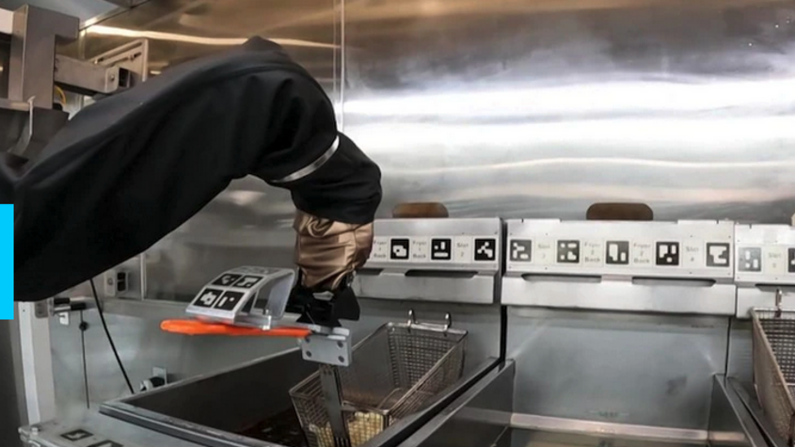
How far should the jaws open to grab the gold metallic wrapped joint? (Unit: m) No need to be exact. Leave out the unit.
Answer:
0.1
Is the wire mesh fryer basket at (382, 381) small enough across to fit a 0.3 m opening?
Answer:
yes
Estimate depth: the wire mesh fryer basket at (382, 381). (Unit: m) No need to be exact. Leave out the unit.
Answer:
1.4
